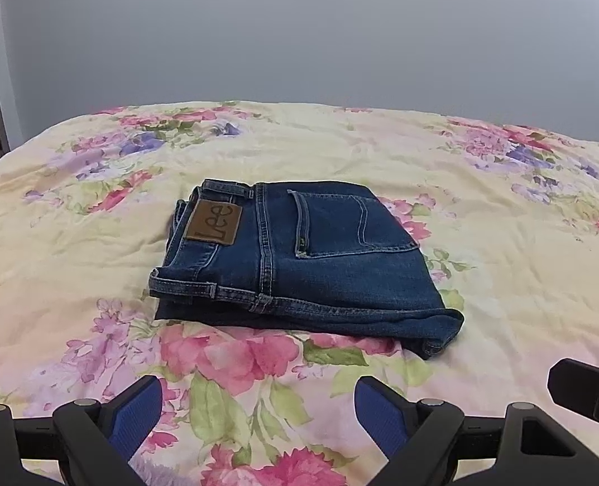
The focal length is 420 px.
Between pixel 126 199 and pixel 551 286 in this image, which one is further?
pixel 126 199

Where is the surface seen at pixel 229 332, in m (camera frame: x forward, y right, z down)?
(0.334, -0.058, 0.075)

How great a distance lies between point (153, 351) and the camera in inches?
12.25

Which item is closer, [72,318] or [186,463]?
[186,463]

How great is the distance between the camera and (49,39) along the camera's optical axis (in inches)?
85.37

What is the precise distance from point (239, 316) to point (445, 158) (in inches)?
21.39

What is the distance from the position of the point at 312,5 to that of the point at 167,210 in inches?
71.69

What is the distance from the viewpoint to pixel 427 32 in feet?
5.98

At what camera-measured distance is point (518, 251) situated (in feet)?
1.56

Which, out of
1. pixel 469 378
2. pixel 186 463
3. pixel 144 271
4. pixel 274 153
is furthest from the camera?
pixel 274 153

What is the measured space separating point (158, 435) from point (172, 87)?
234.0 centimetres

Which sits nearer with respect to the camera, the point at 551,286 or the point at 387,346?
the point at 387,346

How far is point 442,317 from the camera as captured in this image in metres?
0.34

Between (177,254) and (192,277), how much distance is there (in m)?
0.06

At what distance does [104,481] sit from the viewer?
0.188 ft

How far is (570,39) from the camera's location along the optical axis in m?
1.65

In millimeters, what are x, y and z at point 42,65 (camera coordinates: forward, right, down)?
(2277, -1738, -1302)

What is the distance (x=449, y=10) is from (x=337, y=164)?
166.2 centimetres

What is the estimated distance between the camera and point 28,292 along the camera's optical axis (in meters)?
0.35

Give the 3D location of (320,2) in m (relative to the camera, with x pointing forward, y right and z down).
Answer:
(1.851, 0.133, -1.233)

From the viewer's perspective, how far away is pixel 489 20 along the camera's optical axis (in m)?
1.72

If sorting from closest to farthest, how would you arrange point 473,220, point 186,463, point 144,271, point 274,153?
point 186,463 < point 144,271 < point 473,220 < point 274,153

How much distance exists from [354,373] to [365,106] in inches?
78.30
